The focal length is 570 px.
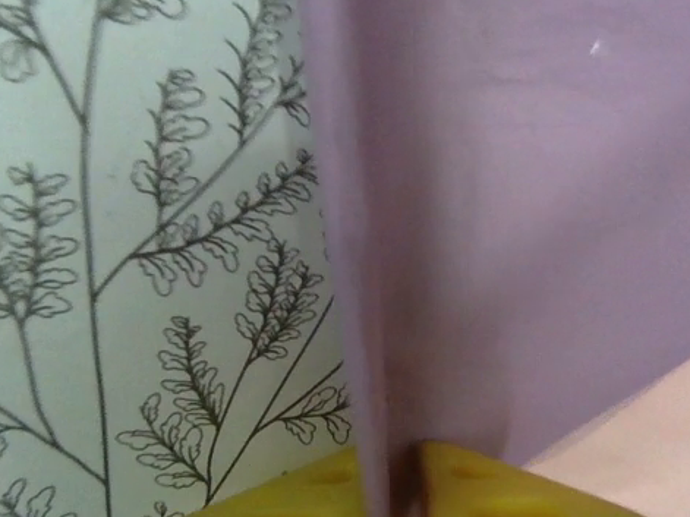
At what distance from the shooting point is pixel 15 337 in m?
0.07

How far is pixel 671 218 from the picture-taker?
93 millimetres

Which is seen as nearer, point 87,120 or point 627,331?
point 87,120

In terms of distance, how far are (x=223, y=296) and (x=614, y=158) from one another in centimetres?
6.2

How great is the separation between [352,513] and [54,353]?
0.04 metres

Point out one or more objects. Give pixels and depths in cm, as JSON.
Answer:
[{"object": "paper", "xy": [579, 167], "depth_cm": 8.5}]

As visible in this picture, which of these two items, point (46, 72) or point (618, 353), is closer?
point (46, 72)

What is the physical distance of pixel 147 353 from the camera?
7.8 centimetres

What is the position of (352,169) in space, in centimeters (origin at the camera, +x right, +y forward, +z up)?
(0.1, 7.6, 1.2)

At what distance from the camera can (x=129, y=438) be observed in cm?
8.1

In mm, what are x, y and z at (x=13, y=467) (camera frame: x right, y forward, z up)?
(-43, 77, -27)

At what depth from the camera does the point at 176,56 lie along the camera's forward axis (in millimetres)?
69

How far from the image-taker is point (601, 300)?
0.09 m

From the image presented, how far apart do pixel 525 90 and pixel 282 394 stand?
5.6 cm

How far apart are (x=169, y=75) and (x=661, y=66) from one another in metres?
0.07

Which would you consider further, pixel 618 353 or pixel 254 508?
pixel 618 353

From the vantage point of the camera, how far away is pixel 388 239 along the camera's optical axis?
0.08 m

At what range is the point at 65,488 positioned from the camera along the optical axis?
0.08 m
